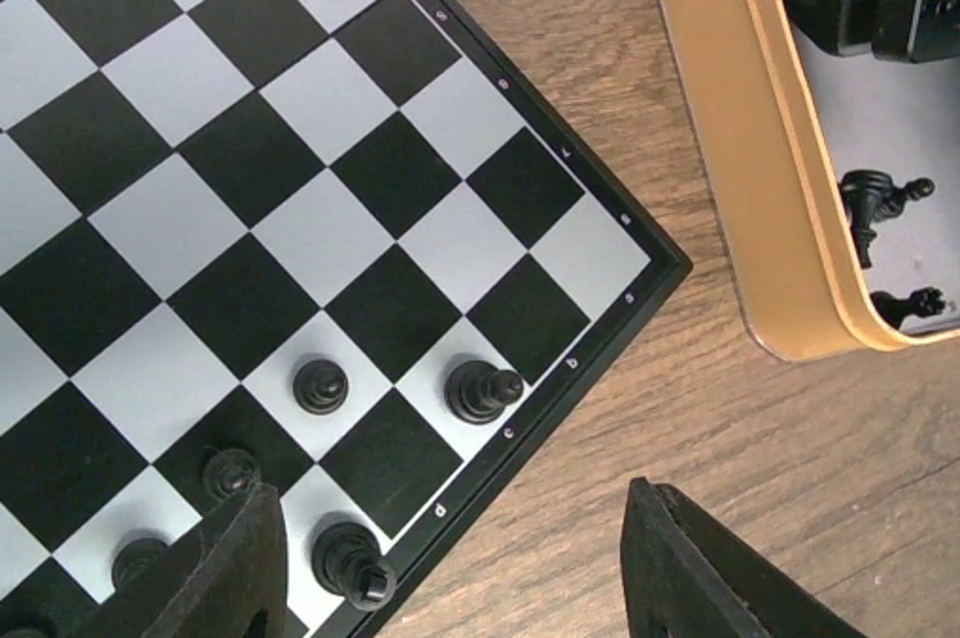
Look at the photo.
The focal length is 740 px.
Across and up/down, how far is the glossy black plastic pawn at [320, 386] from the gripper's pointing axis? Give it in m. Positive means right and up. -0.037, -0.045
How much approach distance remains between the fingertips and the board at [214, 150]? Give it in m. 0.144
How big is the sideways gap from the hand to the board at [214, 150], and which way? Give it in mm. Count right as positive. -72
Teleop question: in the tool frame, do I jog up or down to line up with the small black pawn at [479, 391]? down
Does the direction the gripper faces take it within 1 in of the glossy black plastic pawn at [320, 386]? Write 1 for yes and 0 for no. 0
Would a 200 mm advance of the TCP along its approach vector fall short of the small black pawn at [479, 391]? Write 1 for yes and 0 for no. 0
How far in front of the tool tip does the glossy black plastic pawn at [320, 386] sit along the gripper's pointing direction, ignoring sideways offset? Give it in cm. 9.8
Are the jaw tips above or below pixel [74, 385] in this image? below
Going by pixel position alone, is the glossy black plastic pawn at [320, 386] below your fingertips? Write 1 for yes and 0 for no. 0
